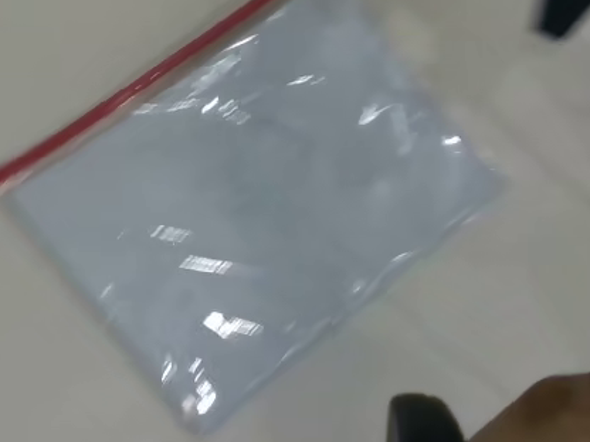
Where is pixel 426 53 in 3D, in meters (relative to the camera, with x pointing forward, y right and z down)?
(0.706, 0.104, -0.133)

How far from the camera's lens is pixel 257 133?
65.8 cm

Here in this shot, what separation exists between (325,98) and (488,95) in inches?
5.24

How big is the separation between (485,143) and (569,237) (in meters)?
0.10

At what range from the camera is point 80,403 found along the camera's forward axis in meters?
0.57

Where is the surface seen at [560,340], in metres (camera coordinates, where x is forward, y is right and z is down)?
(0.660, 0.198, 0.090)

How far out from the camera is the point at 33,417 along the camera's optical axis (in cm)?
56.2

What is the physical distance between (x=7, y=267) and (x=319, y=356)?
22.7 cm

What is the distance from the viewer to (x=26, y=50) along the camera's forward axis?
0.64 metres

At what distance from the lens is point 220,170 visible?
0.64 meters

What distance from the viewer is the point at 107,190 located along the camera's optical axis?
61.9 centimetres

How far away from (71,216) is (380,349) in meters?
0.24

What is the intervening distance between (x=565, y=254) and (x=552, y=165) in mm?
73

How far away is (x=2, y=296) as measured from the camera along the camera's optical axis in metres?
0.58

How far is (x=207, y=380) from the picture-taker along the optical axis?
595mm

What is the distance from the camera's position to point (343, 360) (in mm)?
624

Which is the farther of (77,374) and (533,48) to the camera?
(533,48)

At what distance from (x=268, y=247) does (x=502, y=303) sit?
181 millimetres

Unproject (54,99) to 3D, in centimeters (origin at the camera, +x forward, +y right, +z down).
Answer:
(63.2, -17.5, -8.9)
